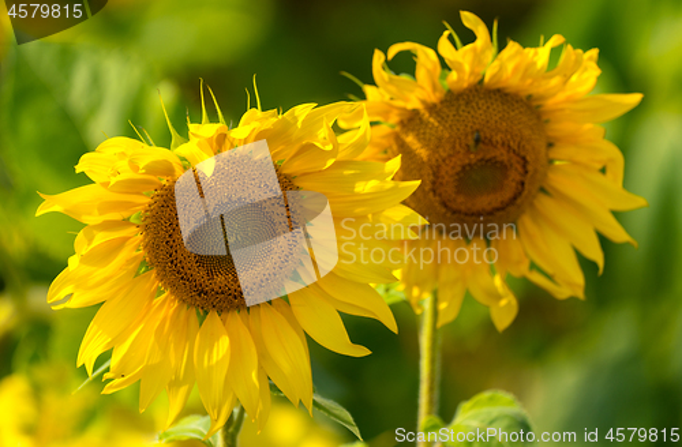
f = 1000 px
Estimate the true distance between the sunflower at 203,293 and the yellow petal at 213,370.
4.5 cm
Check whether the width of the sunflower center disc at 209,269 is under 4 cm.
no
The sunflower at 203,293 — how wide is it in reality?
20.3 cm
